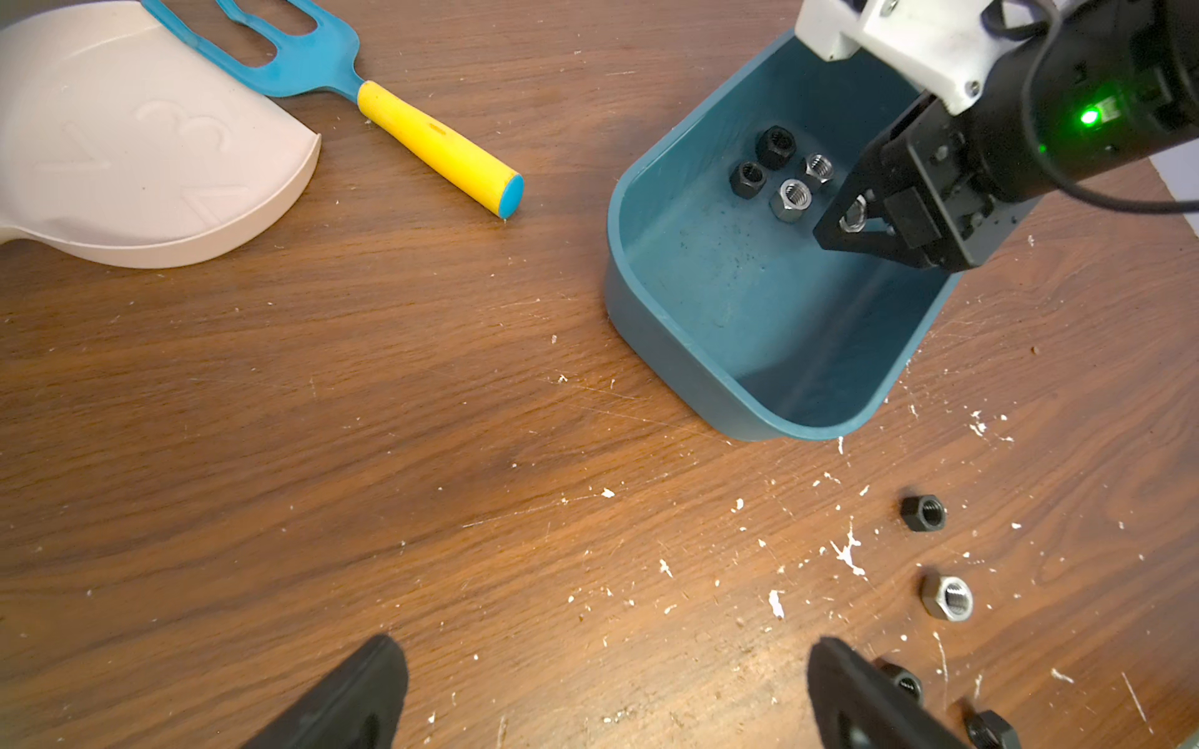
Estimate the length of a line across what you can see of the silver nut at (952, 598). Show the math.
Actual size ≈ 3.0 cm
Opposite edges: (921, 592), (973, 603)
Size in pixels = √((973 - 921)² + (603 - 592)²) = 53 px
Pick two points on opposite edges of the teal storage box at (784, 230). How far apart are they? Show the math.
Actual size ≈ 16.3 cm
Opposite edges: (678, 124), (910, 356)
Size in pixels = √((910 - 678)² + (356 - 124)²) = 328 px
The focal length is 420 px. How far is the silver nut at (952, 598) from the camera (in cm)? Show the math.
Depth = focal length × actual size / size in pixels = 420 × 3.0 / 53 = 23.8 cm
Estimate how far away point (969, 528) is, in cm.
28.1
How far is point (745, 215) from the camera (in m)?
0.30
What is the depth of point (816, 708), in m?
0.09
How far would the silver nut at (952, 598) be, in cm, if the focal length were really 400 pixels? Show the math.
Depth = focal length × actual size / size in pixels = 400 × 3.0 / 53 = 22.6 cm
